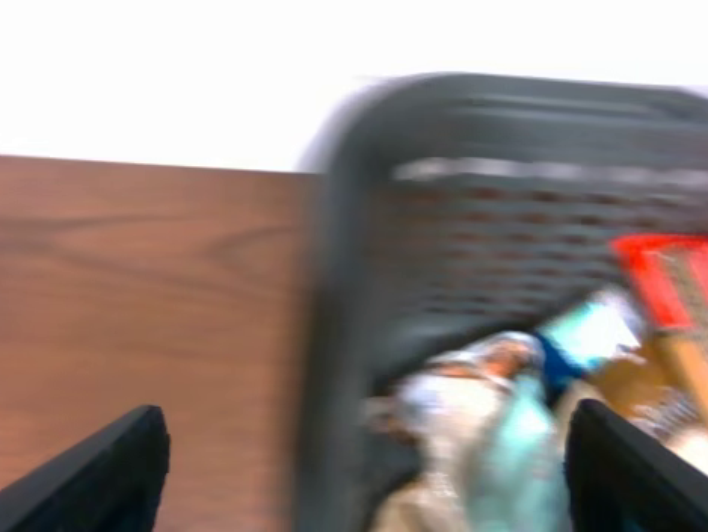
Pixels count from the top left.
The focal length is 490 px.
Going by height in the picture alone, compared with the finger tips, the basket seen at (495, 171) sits higher.
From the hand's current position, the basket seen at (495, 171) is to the right.
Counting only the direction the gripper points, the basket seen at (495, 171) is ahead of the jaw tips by 19 cm.
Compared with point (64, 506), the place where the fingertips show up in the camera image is higher.
